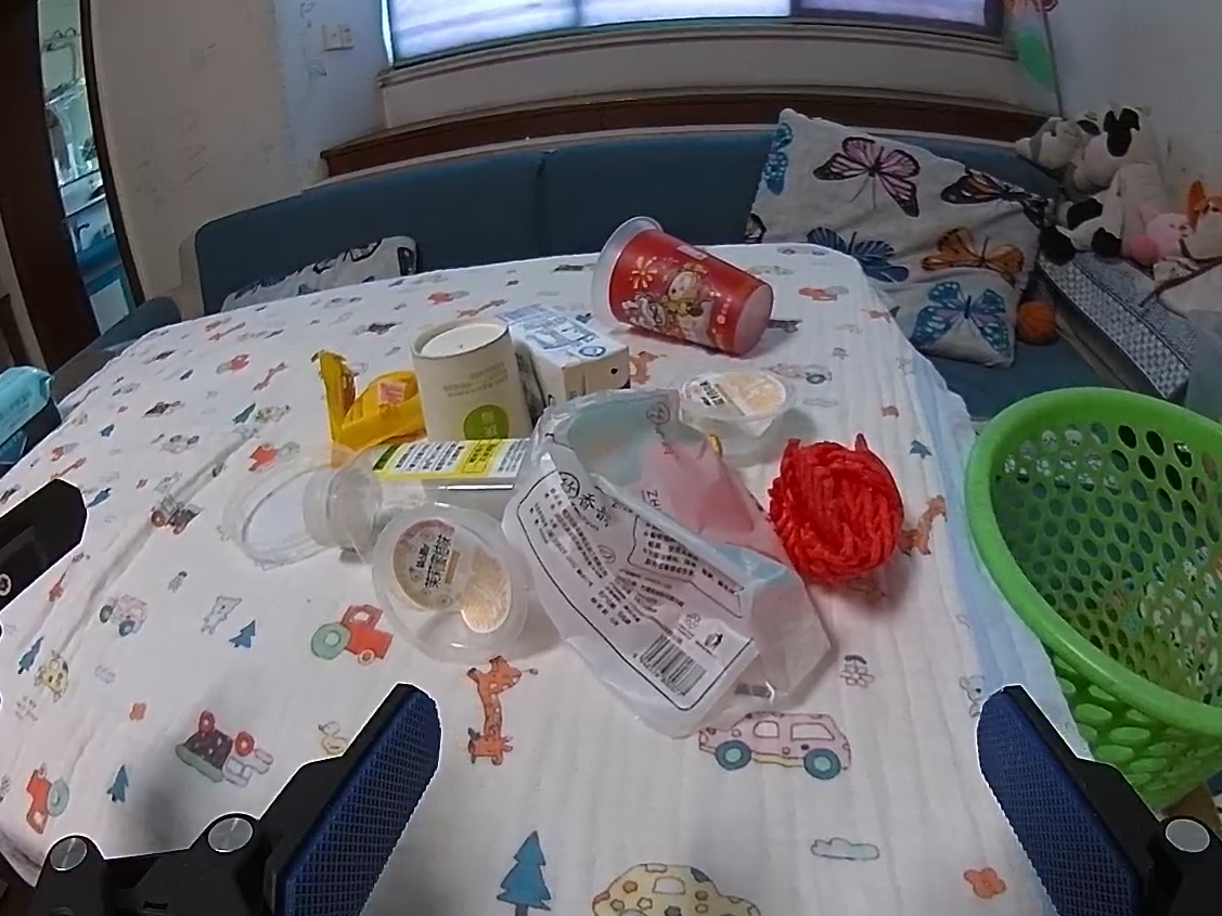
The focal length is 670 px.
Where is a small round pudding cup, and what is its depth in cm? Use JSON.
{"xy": [451, 575], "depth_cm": 26.3}
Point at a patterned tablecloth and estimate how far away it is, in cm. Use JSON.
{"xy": [595, 781], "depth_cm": 21.8}
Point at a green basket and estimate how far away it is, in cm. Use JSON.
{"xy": [1170, 564], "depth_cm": 42.0}
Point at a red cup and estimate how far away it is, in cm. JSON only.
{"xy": [687, 287], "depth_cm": 45.1}
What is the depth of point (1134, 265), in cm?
101.7
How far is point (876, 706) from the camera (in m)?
0.24
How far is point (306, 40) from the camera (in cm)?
127.6
